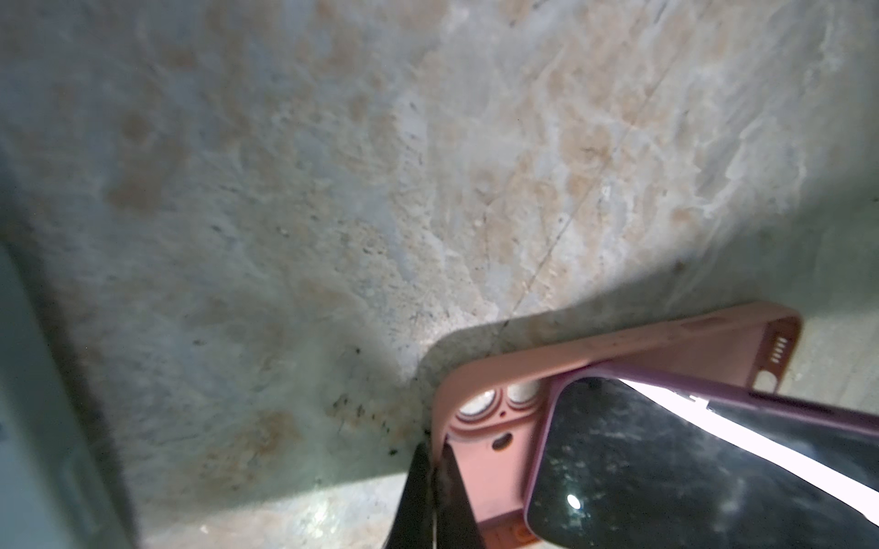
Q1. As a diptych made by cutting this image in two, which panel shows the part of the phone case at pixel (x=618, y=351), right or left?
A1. right

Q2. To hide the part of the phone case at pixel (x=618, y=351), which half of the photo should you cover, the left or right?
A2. right

